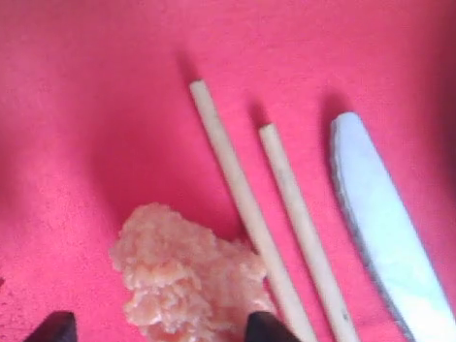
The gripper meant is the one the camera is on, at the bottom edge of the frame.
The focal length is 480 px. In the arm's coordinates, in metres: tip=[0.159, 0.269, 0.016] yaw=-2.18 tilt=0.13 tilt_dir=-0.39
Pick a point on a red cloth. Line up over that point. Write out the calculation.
Red cloth: pixel (17, 123)
Going straight down, the gripper lands at: (157, 330)
Offset right in the image ≈ -0.042 m
Offset up in the image ≈ 0.051 m
Image right, in the arm's axes = (cos(yaw), sin(yaw)) = (cos(-2.18), sin(-2.18)) = (-0.572, -0.820)
Image up, in the arm's axes = (-sin(yaw), cos(yaw)) = (0.820, -0.572)
Move = offset right × image right + offset up × image up = -0.042 × (-0.572, -0.820) + 0.051 × (0.820, -0.572) = (0.066, 0.005) m
Target = tip + move = (0.159, 0.269) + (0.066, 0.005) = (0.225, 0.274) m
Length of the move = √(0.066² + 0.005²) = 0.066 m
Lined up before the move (within 0.02 m)? 0.066 ≥ 0.02, so no
